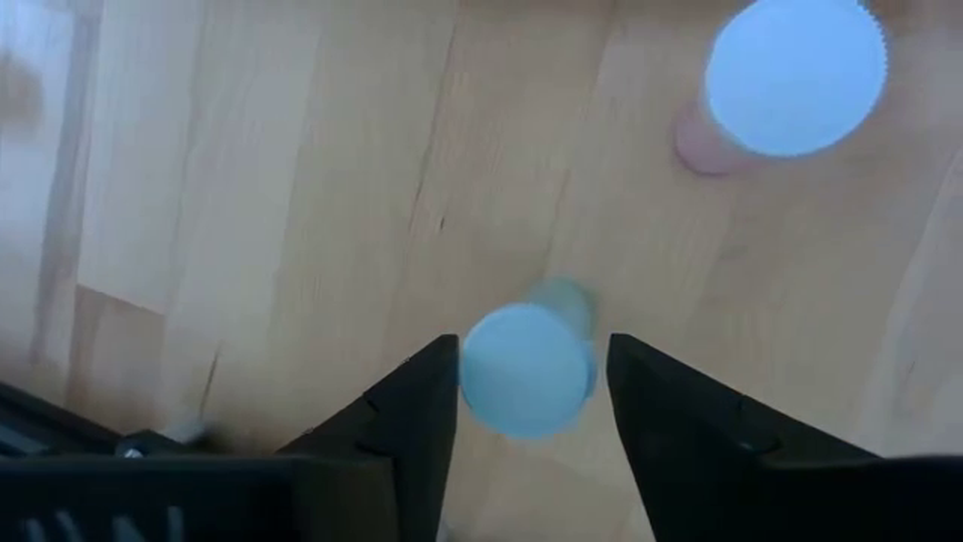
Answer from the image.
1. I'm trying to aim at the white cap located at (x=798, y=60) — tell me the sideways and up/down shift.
It needs 3.9 centimetres right and 6.1 centimetres up.
